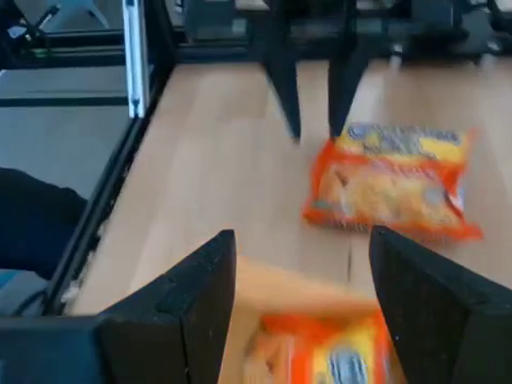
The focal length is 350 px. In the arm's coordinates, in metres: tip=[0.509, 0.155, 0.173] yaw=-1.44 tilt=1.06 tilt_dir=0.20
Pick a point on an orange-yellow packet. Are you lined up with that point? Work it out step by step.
Orange-yellow packet: pixel (370, 190)
Spot straight below the gripper: (312, 379)
Gap right in the image ≈ 0.063 m
Gap up in the image ≈ 0.139 m
Image right, in the arm's axes = (cos(yaw), sin(yaw)) = (cos(-1.44), sin(-1.44)) = (0.130, -0.991)
Image up, in the arm's axes = (-sin(yaw), cos(yaw)) = (0.991, 0.130)
Move = gap right × image right + gap up × image up = 0.063 × (0.130, -0.991) + 0.139 × (0.991, 0.130) = (0.146, -0.044) m
Target = tip + move = (0.509, 0.155) + (0.146, -0.044) = (0.655, 0.111) m
Distance to move = √(0.146² + (-0.044)²) = 0.152 m
Lined up (within 0.02 m)? 0.152 ≥ 0.02, so no
